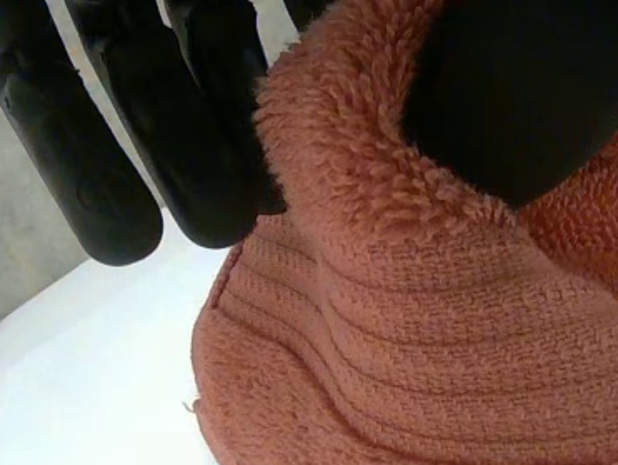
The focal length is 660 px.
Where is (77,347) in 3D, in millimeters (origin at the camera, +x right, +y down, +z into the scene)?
(-163, 81, 454)

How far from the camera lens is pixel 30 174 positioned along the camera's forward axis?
0.607 m

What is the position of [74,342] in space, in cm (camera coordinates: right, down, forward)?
(-17.0, 8.0, 46.5)

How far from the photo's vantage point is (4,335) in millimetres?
583

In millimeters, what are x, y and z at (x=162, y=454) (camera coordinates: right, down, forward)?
(-65, 99, 285)

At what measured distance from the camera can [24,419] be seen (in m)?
0.402

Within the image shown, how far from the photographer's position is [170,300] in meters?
0.427

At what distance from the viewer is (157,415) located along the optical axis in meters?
0.314

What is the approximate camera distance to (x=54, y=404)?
39.5 centimetres

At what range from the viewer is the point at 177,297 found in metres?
0.426

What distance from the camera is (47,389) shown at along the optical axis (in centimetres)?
42.2

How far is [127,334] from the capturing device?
16.64 inches
